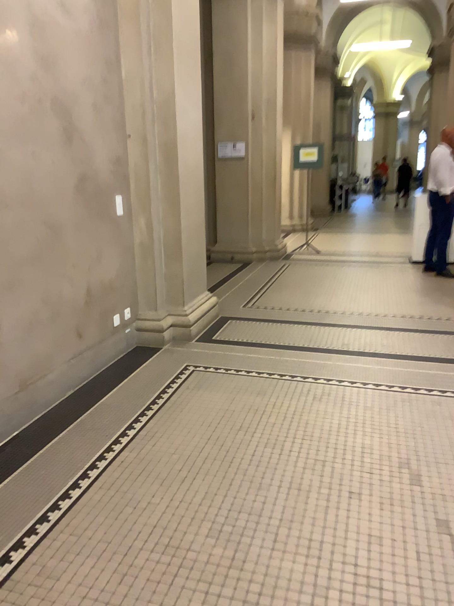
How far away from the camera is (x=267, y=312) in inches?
192

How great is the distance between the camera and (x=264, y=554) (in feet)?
6.22

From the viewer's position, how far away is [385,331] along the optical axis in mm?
4355

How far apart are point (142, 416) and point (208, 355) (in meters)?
1.04

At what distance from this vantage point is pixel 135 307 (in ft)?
13.8

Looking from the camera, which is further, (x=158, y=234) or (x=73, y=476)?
(x=158, y=234)

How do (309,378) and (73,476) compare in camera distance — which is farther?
(309,378)

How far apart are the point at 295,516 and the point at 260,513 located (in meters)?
0.15

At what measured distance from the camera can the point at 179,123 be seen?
417cm

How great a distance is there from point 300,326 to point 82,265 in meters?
2.02

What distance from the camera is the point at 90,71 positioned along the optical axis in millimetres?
3379

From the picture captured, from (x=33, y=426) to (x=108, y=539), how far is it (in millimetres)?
1139

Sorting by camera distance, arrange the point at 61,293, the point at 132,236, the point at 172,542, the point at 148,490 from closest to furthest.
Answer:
1. the point at 172,542
2. the point at 148,490
3. the point at 61,293
4. the point at 132,236

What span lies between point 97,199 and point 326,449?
228 cm

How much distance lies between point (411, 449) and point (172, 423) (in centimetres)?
129

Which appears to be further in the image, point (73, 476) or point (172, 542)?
point (73, 476)

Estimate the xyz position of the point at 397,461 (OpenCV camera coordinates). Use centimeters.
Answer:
(84, 81, 246)

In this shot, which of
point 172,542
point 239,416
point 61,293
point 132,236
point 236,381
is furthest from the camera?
point 132,236

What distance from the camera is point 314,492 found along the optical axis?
224 cm

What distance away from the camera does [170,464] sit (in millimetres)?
2480

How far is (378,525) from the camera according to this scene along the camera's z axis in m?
2.03

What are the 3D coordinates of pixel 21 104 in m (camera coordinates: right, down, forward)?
(-1.10, -1.03, 2.72)

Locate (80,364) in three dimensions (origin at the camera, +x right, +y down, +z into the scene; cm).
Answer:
(-100, 47, 346)
